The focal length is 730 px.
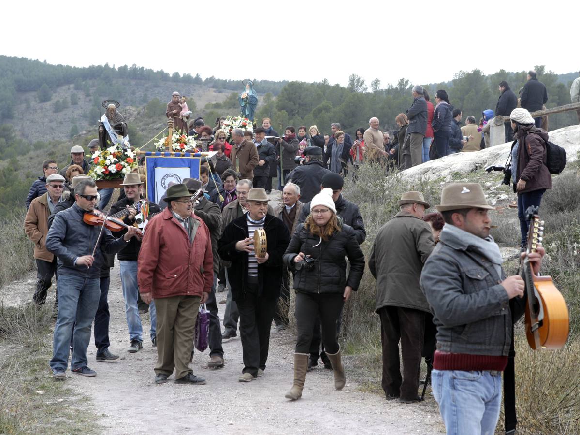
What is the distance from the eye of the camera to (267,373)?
27.9ft

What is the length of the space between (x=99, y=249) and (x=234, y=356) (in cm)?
225

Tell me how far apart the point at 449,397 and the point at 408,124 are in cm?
1517

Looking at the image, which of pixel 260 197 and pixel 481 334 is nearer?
pixel 481 334

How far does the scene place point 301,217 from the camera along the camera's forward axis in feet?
28.4

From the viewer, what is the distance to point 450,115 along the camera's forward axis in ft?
60.5

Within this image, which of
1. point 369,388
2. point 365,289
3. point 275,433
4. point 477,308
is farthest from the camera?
point 365,289

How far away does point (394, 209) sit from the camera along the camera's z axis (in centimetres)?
1346

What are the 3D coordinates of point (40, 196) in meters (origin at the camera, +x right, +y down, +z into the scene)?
(-3.56, -0.30, 10.40)

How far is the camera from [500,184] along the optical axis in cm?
1545

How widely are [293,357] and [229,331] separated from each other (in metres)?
1.22

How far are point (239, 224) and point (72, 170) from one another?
165 inches

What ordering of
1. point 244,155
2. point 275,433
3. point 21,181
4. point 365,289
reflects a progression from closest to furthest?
point 275,433 → point 365,289 → point 244,155 → point 21,181

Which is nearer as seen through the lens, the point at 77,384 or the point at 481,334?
the point at 481,334

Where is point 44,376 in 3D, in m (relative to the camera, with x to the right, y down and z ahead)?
(-2.76, 1.79, 8.19)

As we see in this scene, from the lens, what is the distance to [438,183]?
16.4 metres

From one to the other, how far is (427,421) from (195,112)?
242 feet

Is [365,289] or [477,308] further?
[365,289]

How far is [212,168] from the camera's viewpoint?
1467cm

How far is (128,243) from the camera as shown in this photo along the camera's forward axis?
9.29 m

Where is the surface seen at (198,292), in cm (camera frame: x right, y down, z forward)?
(-98, 81, 787)

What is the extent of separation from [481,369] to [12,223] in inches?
671

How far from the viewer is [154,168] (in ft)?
38.3
